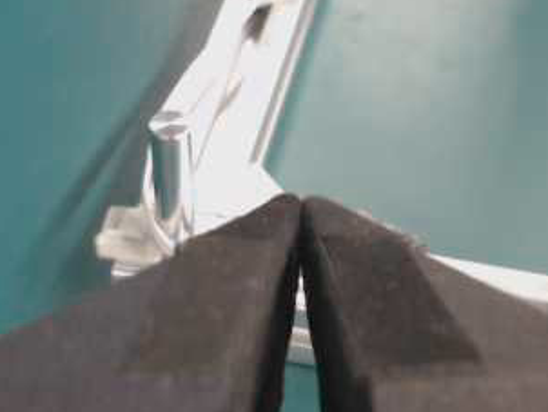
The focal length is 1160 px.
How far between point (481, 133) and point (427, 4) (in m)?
0.080

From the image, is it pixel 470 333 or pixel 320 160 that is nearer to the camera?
pixel 470 333

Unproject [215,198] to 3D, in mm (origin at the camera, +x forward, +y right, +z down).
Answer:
(381, -19, -2)

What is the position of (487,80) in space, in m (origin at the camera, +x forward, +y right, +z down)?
(0.461, 0.085, -0.050)

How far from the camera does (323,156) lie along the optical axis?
43.0cm

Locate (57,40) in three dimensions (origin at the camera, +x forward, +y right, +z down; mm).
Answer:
(471, -89, -68)

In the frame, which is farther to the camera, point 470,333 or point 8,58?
point 8,58

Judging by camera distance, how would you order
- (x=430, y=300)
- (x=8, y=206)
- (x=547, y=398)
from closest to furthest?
1. (x=547, y=398)
2. (x=430, y=300)
3. (x=8, y=206)

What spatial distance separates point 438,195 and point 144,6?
6.15 inches

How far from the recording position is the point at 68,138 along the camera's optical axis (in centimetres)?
43.4

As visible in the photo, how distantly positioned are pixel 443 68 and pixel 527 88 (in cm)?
3.4

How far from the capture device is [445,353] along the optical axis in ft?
0.302

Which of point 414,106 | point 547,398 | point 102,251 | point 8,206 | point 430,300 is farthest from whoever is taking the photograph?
point 414,106

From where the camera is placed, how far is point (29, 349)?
0.307 feet

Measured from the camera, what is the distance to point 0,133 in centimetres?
43.4

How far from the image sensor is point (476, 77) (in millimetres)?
462

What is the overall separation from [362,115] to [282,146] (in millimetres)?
36

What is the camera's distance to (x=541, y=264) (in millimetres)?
398

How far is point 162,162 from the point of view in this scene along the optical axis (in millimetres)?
328

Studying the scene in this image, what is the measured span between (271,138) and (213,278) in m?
0.323

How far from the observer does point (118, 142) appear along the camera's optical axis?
433 millimetres

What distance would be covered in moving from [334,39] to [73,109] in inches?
4.40

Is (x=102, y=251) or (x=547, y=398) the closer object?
(x=547, y=398)
